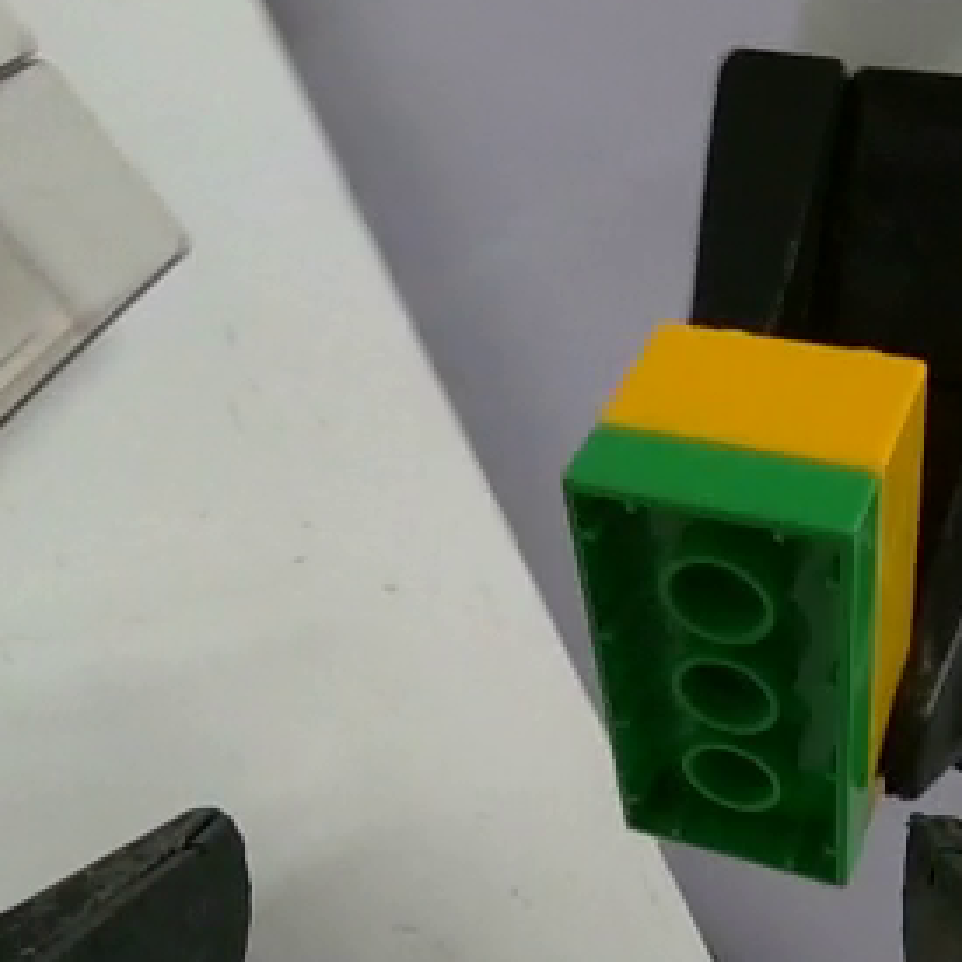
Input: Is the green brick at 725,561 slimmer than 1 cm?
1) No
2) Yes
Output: 1
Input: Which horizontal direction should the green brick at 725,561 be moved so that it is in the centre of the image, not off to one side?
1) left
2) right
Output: 1
